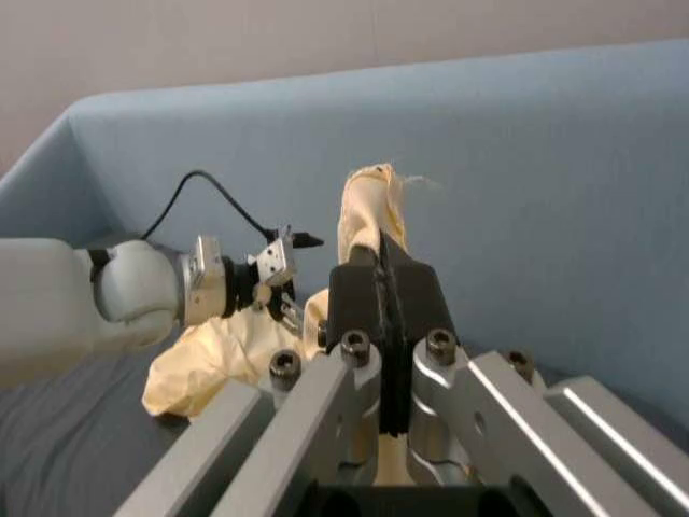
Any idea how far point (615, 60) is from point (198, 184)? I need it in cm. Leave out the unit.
94.4

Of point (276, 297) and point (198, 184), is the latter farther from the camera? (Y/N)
Y

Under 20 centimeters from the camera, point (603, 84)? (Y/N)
N

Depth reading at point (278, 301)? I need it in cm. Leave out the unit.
54.1

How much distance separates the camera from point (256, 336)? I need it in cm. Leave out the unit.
70.3

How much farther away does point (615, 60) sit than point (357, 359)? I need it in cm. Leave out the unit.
38.8

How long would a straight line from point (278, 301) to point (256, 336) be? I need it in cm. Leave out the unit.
19.0

